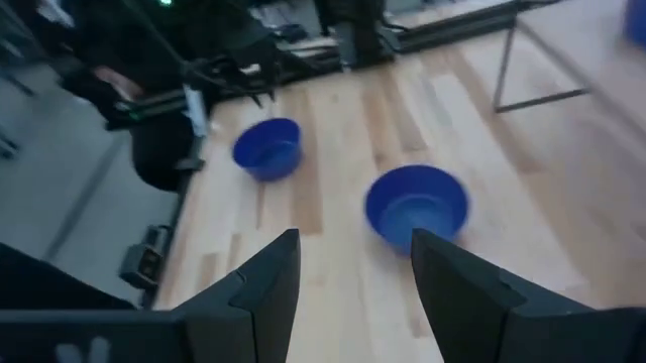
Point (370, 300) and point (290, 137): which one is nearer to the camera?
point (370, 300)
Point (355, 93) and point (361, 339): which one is nearer to the camera?
point (361, 339)
Point (235, 150) and point (84, 178): which one is nearer to the camera?
point (235, 150)
